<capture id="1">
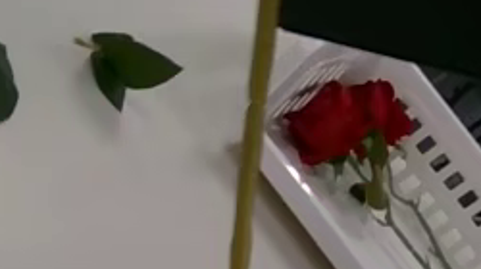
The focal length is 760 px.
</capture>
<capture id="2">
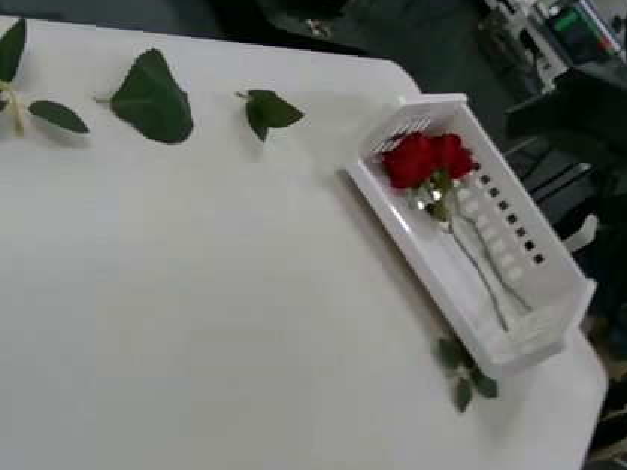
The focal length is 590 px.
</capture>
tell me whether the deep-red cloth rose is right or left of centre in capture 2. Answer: right
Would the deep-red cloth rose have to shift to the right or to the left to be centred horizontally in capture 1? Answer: left
